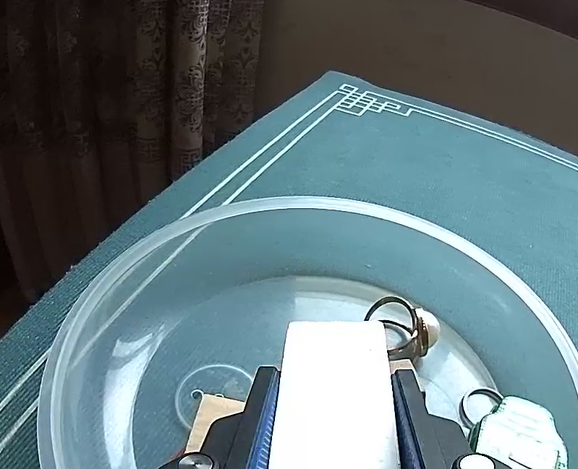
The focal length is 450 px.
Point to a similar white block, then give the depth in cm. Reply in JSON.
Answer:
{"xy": [331, 417], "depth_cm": 9.7}

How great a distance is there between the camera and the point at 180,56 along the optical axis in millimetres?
662

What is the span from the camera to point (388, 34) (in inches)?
26.04

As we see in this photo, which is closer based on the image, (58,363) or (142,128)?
(58,363)

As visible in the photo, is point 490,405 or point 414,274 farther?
point 414,274

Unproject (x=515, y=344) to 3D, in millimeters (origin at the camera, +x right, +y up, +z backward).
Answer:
(110, -53, -192)

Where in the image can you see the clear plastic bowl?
(100, 295)

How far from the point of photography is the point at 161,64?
702mm

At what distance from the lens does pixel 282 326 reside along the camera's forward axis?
214 mm

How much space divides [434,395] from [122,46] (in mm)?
747

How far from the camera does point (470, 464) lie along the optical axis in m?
0.07

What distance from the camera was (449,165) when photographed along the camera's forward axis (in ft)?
1.19

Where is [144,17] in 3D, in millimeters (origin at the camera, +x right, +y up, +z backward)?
(-244, 358, -644)

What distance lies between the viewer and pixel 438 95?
67.4 centimetres

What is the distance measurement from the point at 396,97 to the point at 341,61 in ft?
0.94

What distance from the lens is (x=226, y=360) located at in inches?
7.63

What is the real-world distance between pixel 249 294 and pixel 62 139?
737 mm

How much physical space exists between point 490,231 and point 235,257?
0.18 m

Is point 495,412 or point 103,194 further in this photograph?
point 103,194
